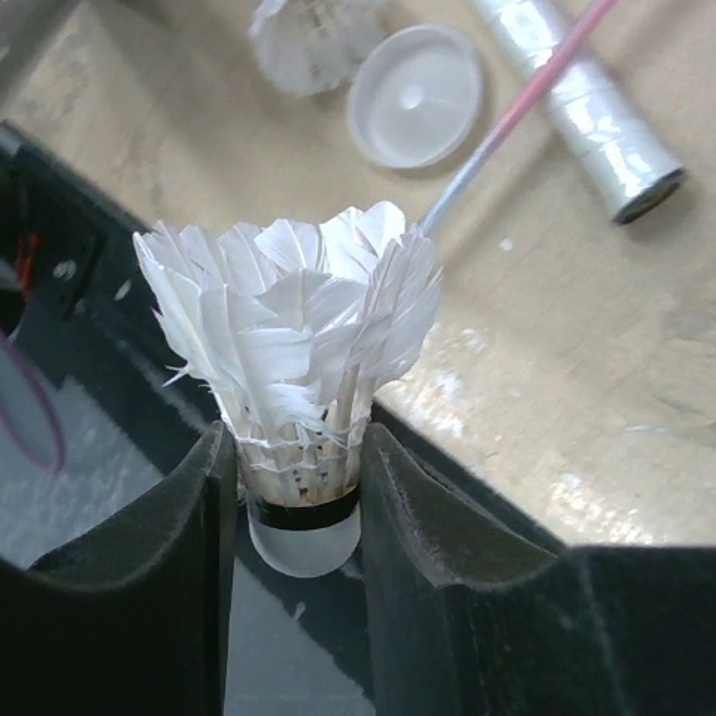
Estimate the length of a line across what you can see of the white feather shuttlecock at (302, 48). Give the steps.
Real span ≈ 6.1 cm
Edge pixels: (254, 48), (373, 48)
Span in the image = 373 − 254 = 119 px
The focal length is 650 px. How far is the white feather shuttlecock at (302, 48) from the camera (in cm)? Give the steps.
Distance = focal length × real span / span in the image = 650 × 6.1 / 119 = 33.3 cm
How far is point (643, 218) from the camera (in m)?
0.260
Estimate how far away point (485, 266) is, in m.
0.297
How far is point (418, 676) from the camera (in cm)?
6.7
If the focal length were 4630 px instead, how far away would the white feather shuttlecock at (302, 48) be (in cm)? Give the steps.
Distance = focal length × real span / span in the image = 4630 × 6.1 / 119 = 237.3 cm
